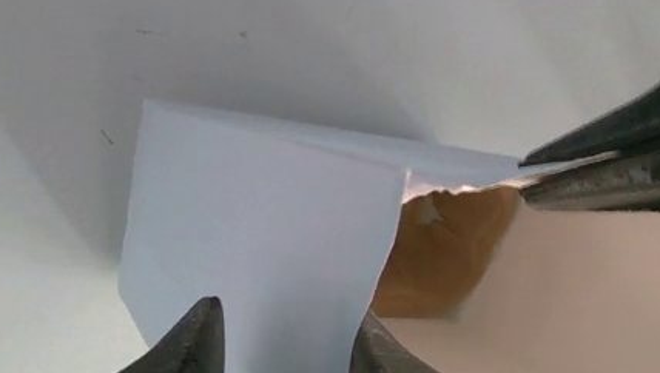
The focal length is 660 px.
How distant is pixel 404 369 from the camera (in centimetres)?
9.8

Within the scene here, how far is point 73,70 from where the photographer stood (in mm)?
377

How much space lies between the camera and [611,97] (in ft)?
1.70

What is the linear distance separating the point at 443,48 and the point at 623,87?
15.7cm

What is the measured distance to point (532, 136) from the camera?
19.38 inches

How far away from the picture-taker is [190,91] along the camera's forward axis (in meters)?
0.40

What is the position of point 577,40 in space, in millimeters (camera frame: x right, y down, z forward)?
(181, -106, 507)

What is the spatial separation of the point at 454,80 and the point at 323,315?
359 mm

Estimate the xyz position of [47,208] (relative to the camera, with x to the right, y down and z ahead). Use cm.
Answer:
(-16.3, 1.3, 37.1)

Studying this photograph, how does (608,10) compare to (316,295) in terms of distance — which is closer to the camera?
(316,295)

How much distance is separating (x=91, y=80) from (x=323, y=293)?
294mm

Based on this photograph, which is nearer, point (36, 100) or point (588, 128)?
point (588, 128)

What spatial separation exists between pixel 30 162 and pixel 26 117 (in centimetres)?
2.5

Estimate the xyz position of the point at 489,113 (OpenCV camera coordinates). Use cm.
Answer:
(11.1, -5.1, 47.9)

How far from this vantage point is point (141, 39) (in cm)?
39.2

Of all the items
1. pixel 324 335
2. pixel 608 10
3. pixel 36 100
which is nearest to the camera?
pixel 324 335

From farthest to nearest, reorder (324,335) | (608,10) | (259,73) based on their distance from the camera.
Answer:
(608,10) → (259,73) → (324,335)

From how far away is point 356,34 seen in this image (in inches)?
17.41

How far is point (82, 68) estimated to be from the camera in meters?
0.38

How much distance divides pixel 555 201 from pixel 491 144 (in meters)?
0.33

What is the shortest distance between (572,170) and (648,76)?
1.419 ft

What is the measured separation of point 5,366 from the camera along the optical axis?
361 mm

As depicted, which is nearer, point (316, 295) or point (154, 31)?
point (316, 295)
